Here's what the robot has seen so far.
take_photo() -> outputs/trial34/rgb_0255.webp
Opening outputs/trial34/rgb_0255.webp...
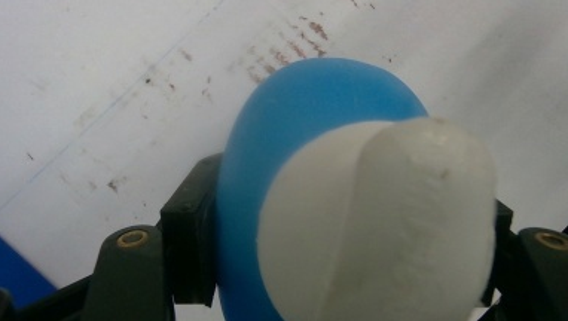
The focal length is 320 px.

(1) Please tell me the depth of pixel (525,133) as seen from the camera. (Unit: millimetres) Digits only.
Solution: 240
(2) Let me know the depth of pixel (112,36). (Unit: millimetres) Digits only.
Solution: 222
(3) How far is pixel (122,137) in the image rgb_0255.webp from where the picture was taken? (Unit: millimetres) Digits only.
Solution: 223
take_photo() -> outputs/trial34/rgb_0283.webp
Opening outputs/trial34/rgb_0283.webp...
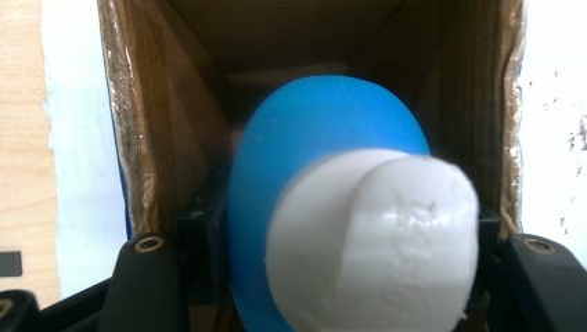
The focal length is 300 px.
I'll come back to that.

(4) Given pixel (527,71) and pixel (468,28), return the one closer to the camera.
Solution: pixel (468,28)
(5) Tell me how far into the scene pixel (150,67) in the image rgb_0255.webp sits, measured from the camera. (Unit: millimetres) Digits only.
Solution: 224
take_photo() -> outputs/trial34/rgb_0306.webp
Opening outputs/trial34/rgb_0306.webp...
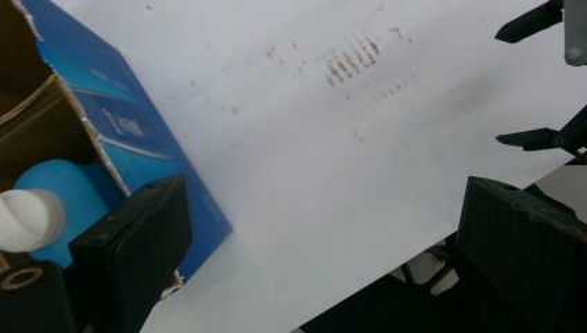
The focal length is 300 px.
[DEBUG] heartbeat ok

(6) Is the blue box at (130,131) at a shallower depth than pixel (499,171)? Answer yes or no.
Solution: yes
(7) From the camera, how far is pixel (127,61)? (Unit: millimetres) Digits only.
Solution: 348
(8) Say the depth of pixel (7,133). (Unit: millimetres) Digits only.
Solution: 198
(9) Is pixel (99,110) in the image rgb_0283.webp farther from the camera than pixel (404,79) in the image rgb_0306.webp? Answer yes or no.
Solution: no
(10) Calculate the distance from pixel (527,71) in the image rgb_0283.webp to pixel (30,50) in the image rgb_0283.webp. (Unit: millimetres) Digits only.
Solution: 398
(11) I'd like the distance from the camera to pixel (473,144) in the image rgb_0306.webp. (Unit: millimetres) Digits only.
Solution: 360
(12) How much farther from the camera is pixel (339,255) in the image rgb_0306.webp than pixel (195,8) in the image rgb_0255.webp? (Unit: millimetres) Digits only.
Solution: 133
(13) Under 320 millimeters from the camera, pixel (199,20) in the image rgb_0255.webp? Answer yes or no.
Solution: yes
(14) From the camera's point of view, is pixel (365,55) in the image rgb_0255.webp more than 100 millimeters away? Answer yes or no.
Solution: yes
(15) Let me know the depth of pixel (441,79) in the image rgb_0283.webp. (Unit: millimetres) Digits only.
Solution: 102
